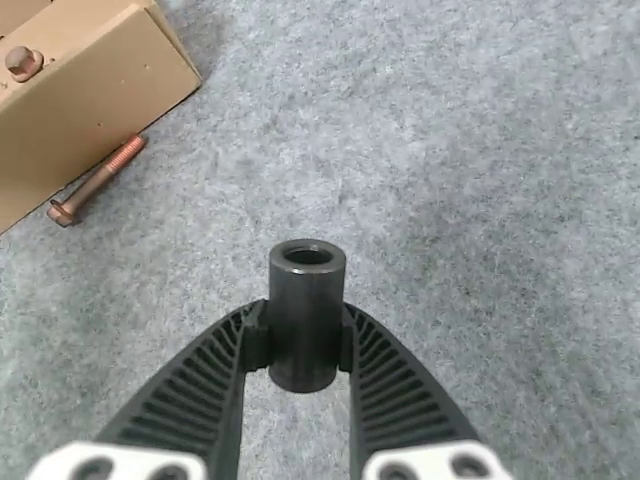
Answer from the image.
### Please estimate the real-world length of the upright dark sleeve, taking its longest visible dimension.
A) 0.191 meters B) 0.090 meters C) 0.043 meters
C

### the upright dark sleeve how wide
0.020 meters

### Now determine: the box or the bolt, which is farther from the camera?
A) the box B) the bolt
B

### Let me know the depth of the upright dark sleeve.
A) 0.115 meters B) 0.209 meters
A

